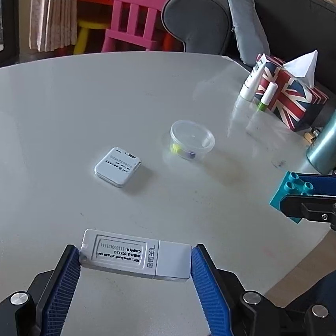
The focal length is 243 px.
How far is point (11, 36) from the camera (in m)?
1.10
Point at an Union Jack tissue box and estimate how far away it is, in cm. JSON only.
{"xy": [292, 94], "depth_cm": 39.2}
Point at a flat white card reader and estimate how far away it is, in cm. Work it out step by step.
Location: (118, 167)
Edge pixels: (102, 158), (131, 175)
Size in pixels = sqrt((131 - 102)**2 + (175 - 158)**2) = 34 px
Physical size ~ 3.9 cm
Distance from the camera = focal length * physical size / size in pixels = 243 * 3.9 / 34 = 27.9 cm
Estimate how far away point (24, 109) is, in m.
0.32
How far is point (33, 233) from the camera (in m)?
0.21
